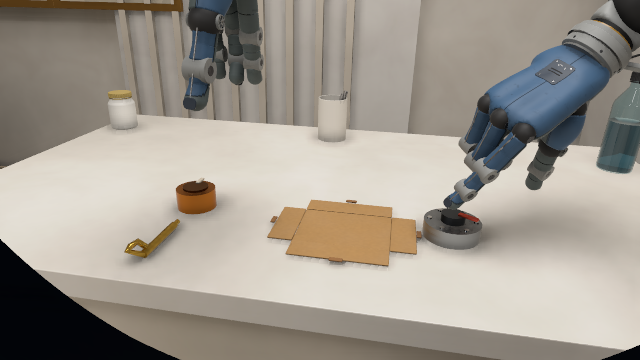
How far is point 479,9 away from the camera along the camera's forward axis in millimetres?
1980

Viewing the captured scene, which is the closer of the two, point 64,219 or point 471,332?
point 471,332

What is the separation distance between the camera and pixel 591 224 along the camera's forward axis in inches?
29.37

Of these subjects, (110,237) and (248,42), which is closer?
(248,42)

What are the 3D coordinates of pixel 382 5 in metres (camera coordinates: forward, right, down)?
(1.918, 0.276, -0.771)

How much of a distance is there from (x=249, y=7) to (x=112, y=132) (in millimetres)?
770

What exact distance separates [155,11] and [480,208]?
1920mm

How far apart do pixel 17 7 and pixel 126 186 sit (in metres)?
2.214

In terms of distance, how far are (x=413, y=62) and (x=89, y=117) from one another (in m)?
1.884

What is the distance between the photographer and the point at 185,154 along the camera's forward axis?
103.3 cm

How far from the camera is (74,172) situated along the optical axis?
91.4 centimetres

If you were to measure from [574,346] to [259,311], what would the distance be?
0.367 meters

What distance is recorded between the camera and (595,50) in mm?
582

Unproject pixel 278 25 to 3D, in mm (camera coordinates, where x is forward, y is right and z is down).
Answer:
(2031, -194, -722)

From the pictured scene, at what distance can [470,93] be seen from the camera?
83.61 inches

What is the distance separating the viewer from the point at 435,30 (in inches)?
80.57

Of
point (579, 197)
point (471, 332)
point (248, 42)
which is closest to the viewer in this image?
point (471, 332)

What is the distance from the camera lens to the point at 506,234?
707 millimetres

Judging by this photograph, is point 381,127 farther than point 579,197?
Yes

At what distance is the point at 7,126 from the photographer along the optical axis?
2.689 metres

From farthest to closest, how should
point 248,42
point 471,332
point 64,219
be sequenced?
point 64,219 > point 248,42 > point 471,332

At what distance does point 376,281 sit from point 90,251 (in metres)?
0.415

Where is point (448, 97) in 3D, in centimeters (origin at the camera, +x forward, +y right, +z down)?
(215.0, 63.6, -40.8)
